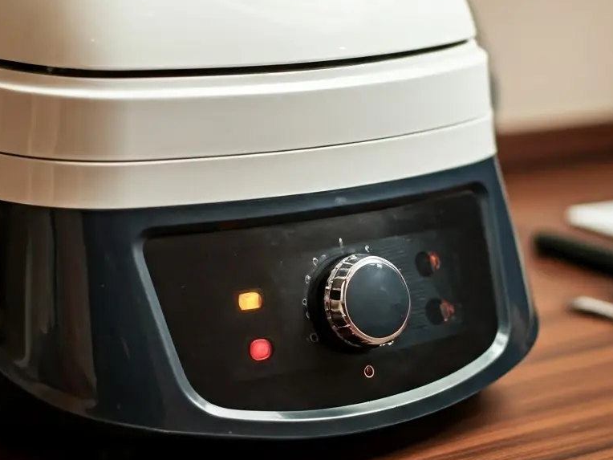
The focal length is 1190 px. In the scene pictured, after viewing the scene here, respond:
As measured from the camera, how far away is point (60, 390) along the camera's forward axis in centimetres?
53

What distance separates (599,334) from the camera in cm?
74

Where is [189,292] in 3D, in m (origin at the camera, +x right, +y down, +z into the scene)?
(-0.05, 0.03, 0.55)

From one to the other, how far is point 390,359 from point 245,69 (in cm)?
16

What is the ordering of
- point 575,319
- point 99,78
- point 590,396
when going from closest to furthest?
point 99,78 < point 590,396 < point 575,319

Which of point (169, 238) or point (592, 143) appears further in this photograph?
point (592, 143)

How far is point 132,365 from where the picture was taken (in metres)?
0.53

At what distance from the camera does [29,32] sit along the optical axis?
0.53 metres

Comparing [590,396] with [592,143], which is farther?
[592,143]

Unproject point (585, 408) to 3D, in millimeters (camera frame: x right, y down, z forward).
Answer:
(149, 95, 637)

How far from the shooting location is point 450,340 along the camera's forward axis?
61 centimetres

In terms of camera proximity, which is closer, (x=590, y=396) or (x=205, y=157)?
(x=205, y=157)

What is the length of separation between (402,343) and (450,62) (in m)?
0.14

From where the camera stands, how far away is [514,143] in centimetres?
111

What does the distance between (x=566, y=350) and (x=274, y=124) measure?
27cm

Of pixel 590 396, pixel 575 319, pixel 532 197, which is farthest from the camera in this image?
pixel 532 197

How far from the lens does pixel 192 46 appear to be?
53 centimetres

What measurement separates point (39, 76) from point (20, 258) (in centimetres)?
8

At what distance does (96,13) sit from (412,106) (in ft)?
0.53

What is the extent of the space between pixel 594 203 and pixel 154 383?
1.95ft

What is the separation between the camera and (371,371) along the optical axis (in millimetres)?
577

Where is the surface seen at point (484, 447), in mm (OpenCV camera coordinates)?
(88, 108, 593)

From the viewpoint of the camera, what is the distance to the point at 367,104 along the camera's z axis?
1.85ft
